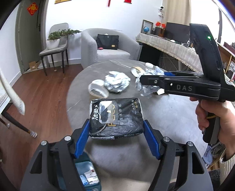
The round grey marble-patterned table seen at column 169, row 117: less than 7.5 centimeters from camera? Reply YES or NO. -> NO
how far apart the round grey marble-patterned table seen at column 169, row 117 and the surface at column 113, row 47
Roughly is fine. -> 126 centimeters
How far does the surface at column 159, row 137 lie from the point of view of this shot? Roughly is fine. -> 8 centimeters
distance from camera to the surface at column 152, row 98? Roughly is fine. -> 23 centimeters
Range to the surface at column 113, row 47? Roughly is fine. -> 117 centimeters
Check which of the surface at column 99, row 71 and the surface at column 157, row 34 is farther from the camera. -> the surface at column 157, row 34
